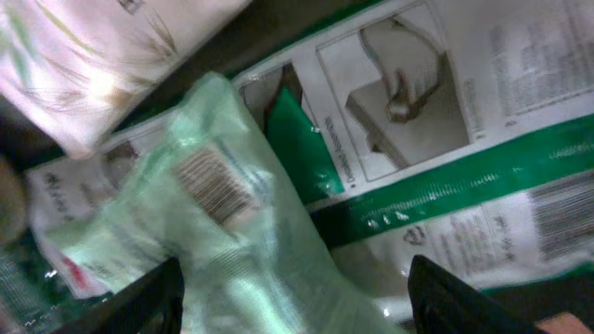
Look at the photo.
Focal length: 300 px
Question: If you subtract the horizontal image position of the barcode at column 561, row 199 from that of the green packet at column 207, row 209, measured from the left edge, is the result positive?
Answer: No

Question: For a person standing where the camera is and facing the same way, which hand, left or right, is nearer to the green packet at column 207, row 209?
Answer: Left

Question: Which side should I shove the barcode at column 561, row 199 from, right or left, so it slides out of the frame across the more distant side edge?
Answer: Right

